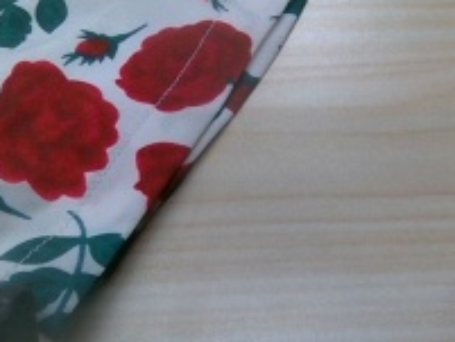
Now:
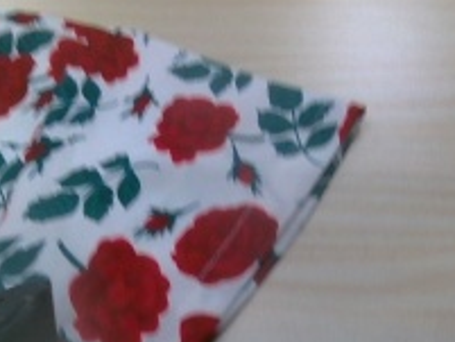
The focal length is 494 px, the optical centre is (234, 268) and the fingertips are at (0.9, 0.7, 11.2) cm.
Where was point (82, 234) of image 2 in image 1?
out of view
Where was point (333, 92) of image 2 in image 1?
out of view
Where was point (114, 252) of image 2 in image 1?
[36, 76]
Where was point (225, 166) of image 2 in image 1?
out of view
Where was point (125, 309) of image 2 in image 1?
[59, 142]
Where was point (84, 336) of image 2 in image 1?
[4, 175]
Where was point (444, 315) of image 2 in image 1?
out of view
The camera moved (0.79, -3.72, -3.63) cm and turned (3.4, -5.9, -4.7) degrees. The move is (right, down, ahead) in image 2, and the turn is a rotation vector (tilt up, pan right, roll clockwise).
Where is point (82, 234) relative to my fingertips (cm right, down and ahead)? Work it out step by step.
Same point in image 1: out of view, so can't triangulate
Depth ≈ 16.6 cm
Right of the camera = (x - centre x) * depth / focal length = (82 - 234) * 16.6 / 494 = -5.1 cm
Down from the camera = (y - centre y) * depth / focal length = (234 - 268) * 16.6 / 494 = -1.1 cm
Offset = (right, down, depth) - fingertips = (-5.1, -1.1, 16.6) - (0.9, 0.7, 11.2) = (-6.0, -1.8, 5.4) cm
Between the fingers? no
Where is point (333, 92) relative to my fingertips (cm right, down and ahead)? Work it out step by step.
Same point in image 1: out of view, so can't triangulate
Depth ≈ 21.0 cm
Right of the camera = (x - centre x) * depth / focal length = (333 - 234) * 21.0 / 494 = 4.2 cm
Down from the camera = (y - centre y) * depth / focal length = (92 - 268) * 21.0 / 494 = -7.5 cm
Offset = (right, down, depth) - fingertips = (4.2, -7.5, 21.0) - (0.9, 0.7, 11.2) = (3.3, -8.2, 9.8) cm
Between the fingers? no
